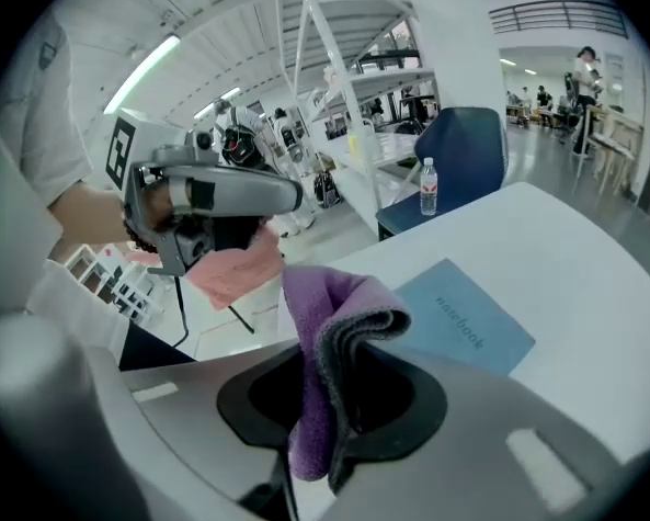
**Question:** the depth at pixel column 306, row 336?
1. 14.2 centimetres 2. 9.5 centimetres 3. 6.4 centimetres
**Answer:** 2. 9.5 centimetres

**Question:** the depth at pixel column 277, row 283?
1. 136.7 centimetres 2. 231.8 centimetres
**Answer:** 1. 136.7 centimetres

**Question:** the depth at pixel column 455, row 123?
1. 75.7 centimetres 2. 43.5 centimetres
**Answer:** 2. 43.5 centimetres

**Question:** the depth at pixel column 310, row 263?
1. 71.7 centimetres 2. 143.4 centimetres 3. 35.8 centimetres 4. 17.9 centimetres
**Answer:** 2. 143.4 centimetres

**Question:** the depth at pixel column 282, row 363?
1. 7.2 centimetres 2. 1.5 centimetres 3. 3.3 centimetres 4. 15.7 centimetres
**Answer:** 1. 7.2 centimetres

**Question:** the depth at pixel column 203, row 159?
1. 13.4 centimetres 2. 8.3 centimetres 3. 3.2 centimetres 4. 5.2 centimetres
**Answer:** 1. 13.4 centimetres

